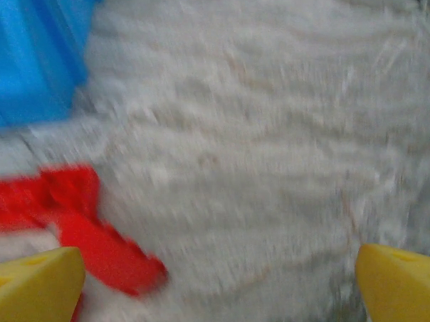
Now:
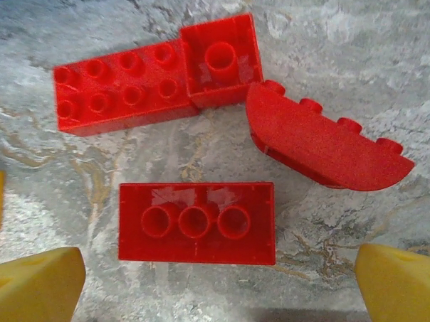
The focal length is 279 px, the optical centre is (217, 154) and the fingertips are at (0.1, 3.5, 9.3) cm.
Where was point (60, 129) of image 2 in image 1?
out of view
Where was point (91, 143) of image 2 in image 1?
out of view
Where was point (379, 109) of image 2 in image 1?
[178, 235]
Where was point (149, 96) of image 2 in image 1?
[5, 212]
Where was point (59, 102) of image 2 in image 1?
out of view
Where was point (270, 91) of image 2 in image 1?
[84, 221]
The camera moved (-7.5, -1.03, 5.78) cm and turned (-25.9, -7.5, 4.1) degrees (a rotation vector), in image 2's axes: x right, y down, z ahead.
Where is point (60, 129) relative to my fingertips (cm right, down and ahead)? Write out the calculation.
In image 1: out of view, so can't triangulate
Estimated depth ~ 12.6 cm
Right of the camera = (x - centre x) * depth / focal length = (60 - 217) * 12.6 / 279 = -7.1 cm
Down from the camera = (y - centre y) * depth / focal length = (129 - 154) * 12.6 / 279 = -1.1 cm
From the fingertips = (right, down, depth) - fingertips = (-7.1, -1.1, 12.6) - (0.1, 3.5, 9.3) = (-7.2, -4.6, 3.3) cm
Would the fingertips close on that exact spot? no
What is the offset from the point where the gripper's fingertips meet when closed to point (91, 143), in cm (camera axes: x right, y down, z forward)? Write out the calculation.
In image 1: out of view, so can't triangulate
Estimated depth ~ 14.5 cm
Right of the camera = (x - centre x) * depth / focal length = (91 - 217) * 14.5 / 279 = -6.5 cm
Down from the camera = (y - centre y) * depth / focal length = (143 - 154) * 14.5 / 279 = -0.6 cm
From the fingertips = (right, down, depth) - fingertips = (-6.5, -0.6, 14.5) - (0.1, 3.5, 9.3) = (-6.6, -4.1, 5.2) cm
Would the fingertips close on that exact spot? no
